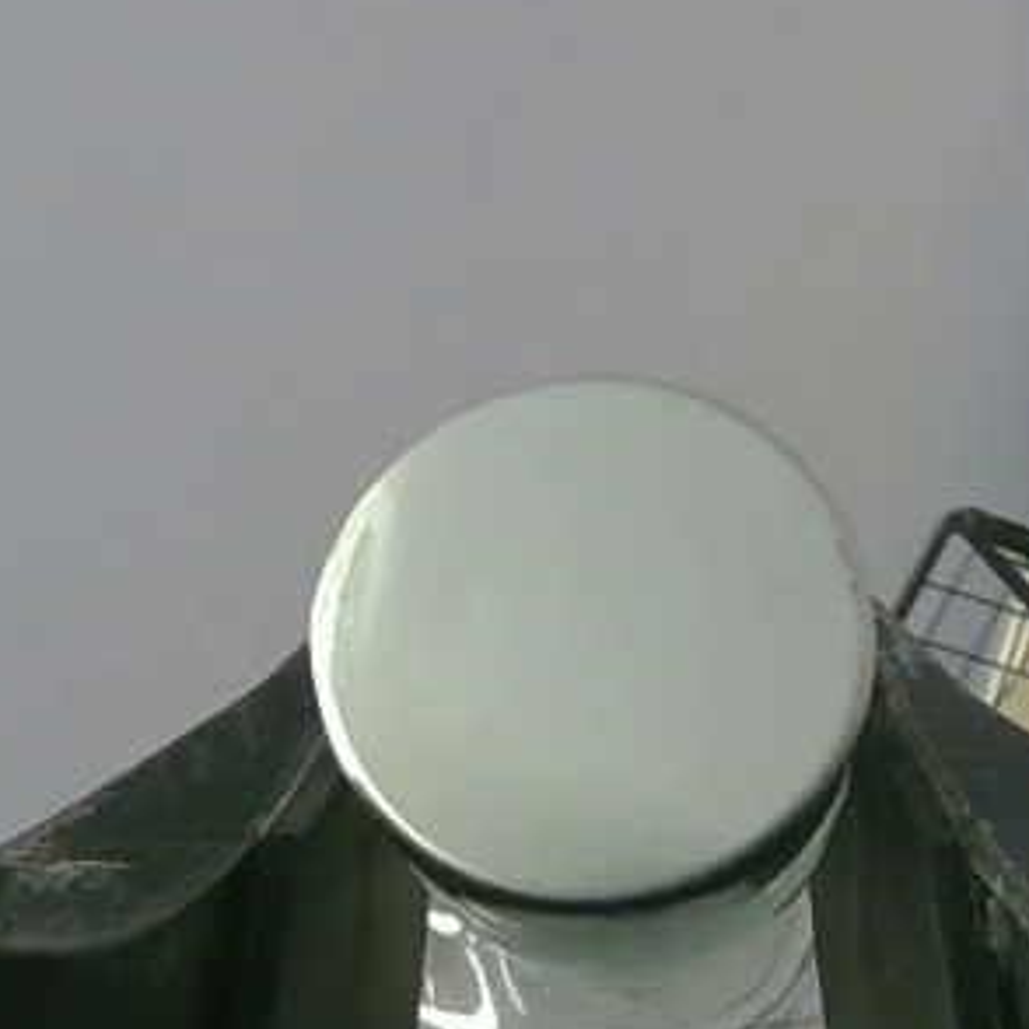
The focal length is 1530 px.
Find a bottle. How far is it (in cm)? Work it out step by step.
Location: (589, 628)
Opposite edges: (376, 810), (831, 810)
Span in pixels = 831 - 376 = 455 px
Actual span ≈ 3.0 cm
Distance = focal length * actual span / span in pixels = 1530 * 3.0 / 455 = 10.1 cm
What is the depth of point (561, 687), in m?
0.11
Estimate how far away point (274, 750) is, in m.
0.11
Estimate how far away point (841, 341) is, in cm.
55.8
